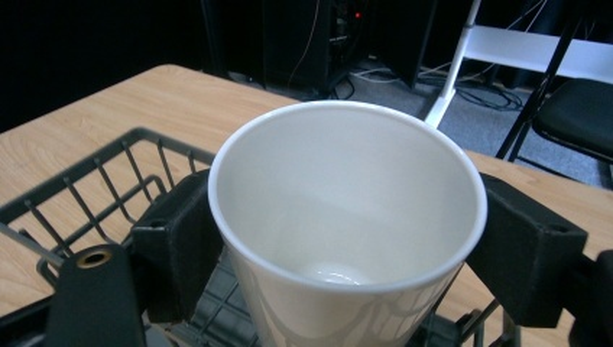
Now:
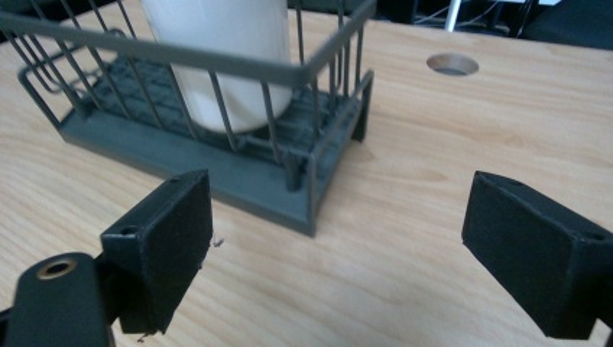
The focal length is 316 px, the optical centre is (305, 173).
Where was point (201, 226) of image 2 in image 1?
on the gripper
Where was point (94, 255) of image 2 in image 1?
out of view
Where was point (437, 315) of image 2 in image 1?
out of view
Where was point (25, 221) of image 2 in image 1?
out of view
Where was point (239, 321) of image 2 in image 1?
out of view
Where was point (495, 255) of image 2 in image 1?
on the gripper
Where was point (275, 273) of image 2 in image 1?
out of view
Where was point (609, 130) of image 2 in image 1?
out of view
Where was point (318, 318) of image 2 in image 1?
out of view
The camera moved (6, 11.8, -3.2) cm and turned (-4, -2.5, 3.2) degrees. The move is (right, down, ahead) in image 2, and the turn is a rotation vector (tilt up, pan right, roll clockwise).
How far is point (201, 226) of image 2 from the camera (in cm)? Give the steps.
Match in image 1: it moves with the camera, so can't triangulate
Depth by eye: about 8.5 cm
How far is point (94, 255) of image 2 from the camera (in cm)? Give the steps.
Match in image 1: out of view, so can't triangulate
Depth by eye: about 17.8 cm
